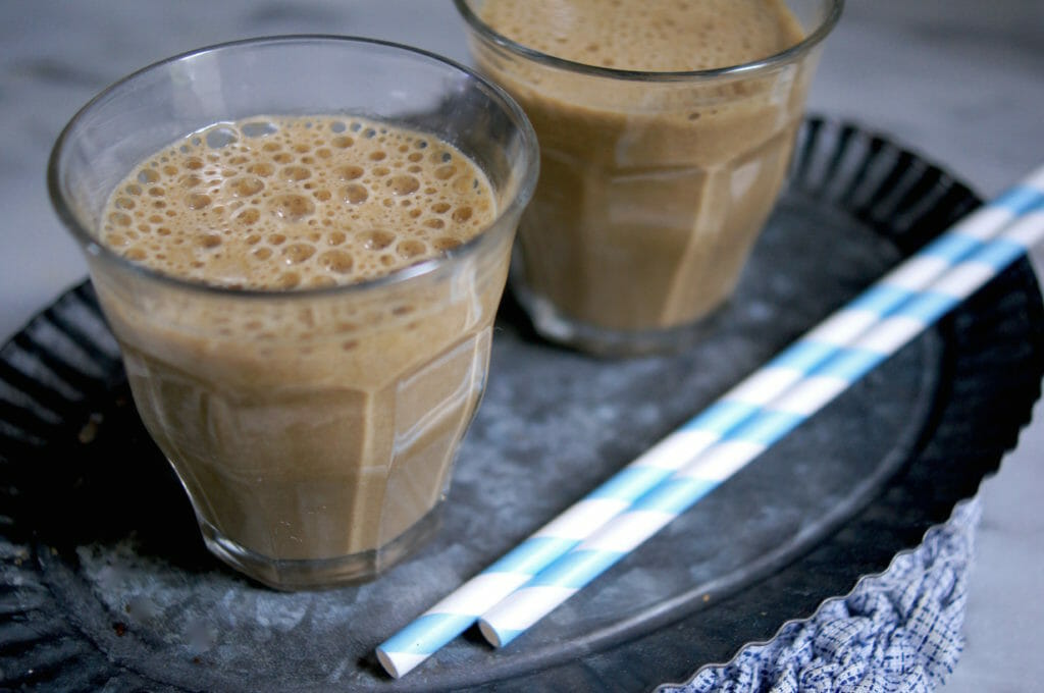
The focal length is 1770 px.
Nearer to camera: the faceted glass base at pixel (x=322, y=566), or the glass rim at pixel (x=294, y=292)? That's the glass rim.
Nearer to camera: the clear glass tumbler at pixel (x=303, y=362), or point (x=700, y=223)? That's the clear glass tumbler at pixel (x=303, y=362).
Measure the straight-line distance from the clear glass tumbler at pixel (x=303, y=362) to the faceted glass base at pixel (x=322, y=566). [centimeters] roughly 6.6 centimeters
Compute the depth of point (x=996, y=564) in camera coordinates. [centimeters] Estimated at 37.4 centimeters.
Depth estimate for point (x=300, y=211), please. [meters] The camera is 0.324 meters from point (x=300, y=211).
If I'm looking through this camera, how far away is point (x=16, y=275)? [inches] The camera is 17.5 inches from point (x=16, y=275).
